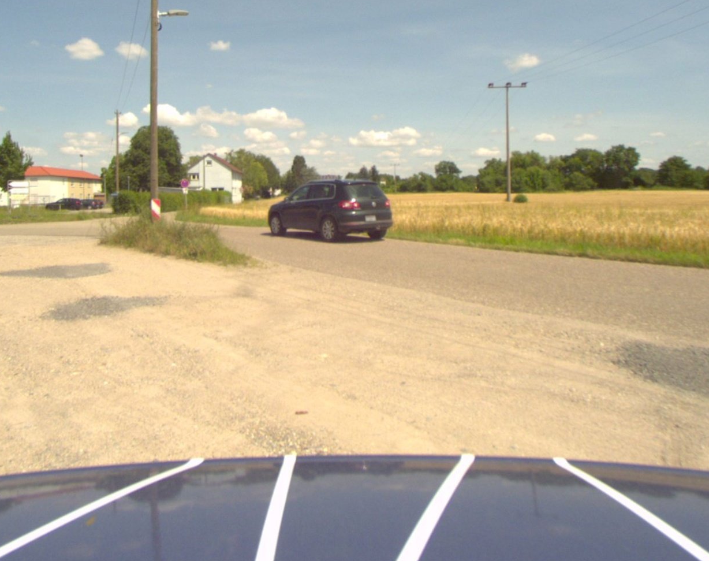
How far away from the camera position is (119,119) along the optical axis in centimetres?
4245

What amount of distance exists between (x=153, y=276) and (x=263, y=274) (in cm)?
213

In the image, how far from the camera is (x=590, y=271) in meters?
9.76

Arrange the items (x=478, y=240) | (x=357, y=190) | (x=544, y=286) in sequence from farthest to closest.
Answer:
(x=478, y=240) → (x=357, y=190) → (x=544, y=286)

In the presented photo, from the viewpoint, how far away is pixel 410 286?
860 cm

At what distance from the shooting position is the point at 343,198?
13176mm

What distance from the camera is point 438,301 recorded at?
7.64 meters

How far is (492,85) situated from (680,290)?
51.5 metres

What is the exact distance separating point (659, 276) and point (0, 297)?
10.7m

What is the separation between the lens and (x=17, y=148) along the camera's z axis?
34563 millimetres

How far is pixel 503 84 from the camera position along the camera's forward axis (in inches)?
2138

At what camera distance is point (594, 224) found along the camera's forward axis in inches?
565

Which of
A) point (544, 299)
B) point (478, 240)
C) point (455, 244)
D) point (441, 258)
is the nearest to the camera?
point (544, 299)

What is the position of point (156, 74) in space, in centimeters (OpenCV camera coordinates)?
(-554, -564, 1333)

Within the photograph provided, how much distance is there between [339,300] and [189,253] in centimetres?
490

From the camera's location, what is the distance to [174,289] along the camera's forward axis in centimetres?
880

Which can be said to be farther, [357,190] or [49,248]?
[49,248]

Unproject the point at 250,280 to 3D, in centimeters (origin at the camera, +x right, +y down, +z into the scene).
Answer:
(-198, -1, 964)

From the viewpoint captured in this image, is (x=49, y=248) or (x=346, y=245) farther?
(x=49, y=248)

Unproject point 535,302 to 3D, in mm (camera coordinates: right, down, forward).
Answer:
(2336, 236, 7489)

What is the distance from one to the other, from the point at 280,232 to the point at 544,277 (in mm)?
8146

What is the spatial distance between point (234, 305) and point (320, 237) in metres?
8.54

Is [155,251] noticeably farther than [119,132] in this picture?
No
